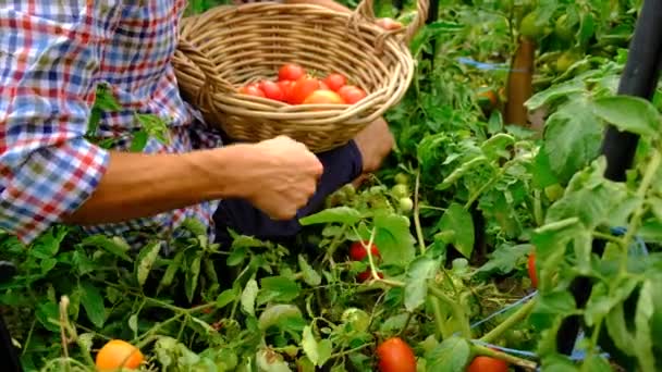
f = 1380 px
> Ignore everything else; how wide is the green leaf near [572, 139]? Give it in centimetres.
6.6 cm
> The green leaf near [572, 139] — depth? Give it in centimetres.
163.6 cm
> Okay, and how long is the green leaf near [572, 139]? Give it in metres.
0.100 m
